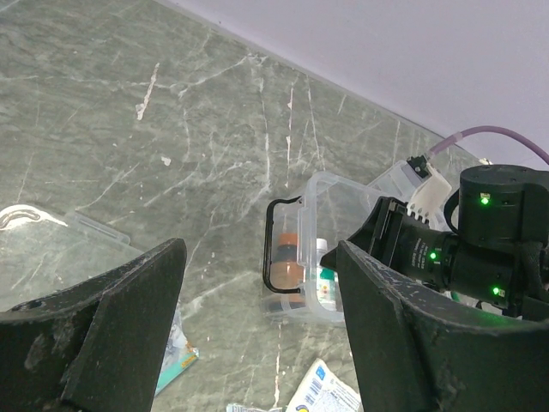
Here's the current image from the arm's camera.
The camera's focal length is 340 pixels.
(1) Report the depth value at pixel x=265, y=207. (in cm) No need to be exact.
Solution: Approximately 48 cm.
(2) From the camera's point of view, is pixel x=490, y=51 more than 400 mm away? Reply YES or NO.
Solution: YES
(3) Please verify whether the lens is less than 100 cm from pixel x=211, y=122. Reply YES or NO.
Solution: YES
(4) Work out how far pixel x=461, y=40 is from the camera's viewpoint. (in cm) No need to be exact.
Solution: I'd say 57 cm.
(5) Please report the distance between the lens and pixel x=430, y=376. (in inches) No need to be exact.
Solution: 3 in from the camera.
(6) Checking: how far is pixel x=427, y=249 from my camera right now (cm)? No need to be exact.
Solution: Roughly 33 cm.
